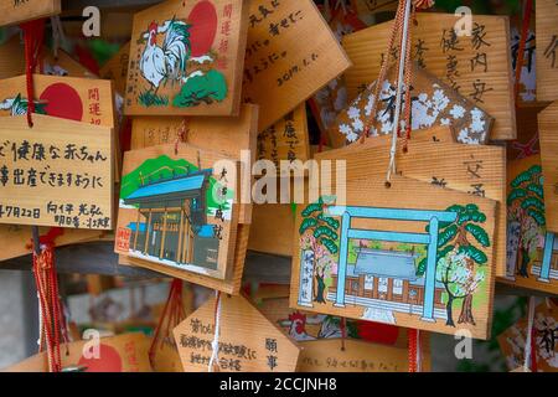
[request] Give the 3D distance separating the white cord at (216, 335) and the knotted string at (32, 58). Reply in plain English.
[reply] Best guess: 25.8cm.
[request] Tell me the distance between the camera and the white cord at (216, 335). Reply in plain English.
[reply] 82.4cm.
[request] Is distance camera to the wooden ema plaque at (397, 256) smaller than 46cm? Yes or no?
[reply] No
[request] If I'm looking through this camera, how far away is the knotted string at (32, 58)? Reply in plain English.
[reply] Roughly 82.2cm.
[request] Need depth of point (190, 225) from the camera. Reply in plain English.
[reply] Point (190, 225) sits about 75.2cm away.
